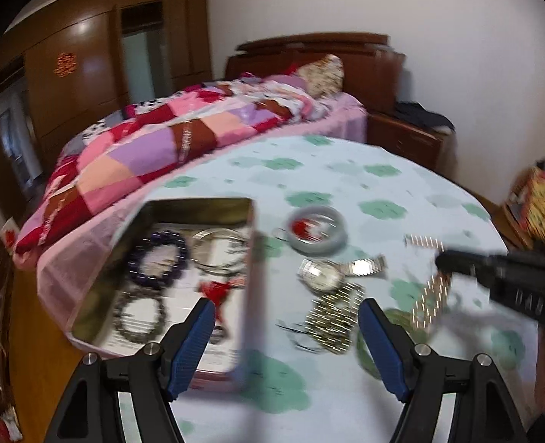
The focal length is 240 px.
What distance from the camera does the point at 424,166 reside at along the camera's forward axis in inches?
47.03

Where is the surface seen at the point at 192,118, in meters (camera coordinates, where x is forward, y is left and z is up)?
(0.953, 0.367, 0.474)

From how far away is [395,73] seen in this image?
3.883ft

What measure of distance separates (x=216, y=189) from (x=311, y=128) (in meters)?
0.92

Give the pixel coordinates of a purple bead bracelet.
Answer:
(157, 258)

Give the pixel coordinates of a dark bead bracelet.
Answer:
(140, 318)

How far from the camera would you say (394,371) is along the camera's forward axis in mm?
61

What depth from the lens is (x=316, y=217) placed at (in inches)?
11.67

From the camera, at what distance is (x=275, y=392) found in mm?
139

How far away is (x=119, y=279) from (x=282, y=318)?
18.2cm

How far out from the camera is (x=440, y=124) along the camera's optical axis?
110.6cm

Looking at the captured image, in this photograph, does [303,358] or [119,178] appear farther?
[119,178]

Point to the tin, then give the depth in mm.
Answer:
[246,282], 176 mm

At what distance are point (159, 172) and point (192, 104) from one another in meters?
0.54

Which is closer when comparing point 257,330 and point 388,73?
point 257,330

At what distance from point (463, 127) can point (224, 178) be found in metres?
1.69

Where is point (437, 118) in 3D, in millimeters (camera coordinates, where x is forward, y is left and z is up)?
(1158, -1066, 708)

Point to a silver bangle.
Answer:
[218,251]

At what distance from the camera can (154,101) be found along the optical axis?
1.73 meters

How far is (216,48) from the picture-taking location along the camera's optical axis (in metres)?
2.64

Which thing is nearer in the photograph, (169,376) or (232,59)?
(169,376)
